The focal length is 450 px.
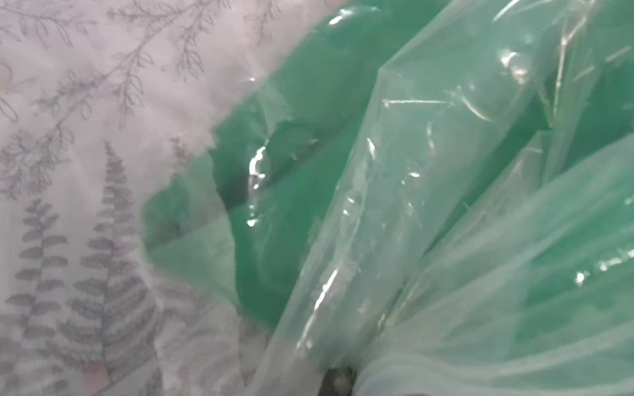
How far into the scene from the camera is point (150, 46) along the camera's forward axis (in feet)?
0.41

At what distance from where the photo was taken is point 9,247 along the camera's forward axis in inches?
4.69

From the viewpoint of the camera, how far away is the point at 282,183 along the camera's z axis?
0.389 feet

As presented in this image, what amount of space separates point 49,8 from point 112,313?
3.23 inches

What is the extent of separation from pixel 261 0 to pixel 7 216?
3.31 inches

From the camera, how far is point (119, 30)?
0.408 ft

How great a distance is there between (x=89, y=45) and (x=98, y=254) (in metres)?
0.05

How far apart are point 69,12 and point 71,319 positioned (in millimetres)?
78

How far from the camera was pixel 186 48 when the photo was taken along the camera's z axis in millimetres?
123

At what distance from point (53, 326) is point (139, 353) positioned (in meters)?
0.02

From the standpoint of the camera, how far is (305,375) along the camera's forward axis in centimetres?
11.0

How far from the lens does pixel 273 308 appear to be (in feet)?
0.38

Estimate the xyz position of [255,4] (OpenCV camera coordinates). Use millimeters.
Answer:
(-17, -52, 123)

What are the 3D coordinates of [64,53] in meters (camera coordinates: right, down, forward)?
(-0.070, -0.038, 0.125)

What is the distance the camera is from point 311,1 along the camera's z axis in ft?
0.40

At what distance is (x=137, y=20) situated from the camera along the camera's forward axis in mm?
125

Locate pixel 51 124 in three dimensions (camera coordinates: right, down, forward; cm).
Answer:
(-7.0, -1.9, 12.2)

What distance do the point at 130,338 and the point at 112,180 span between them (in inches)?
1.44
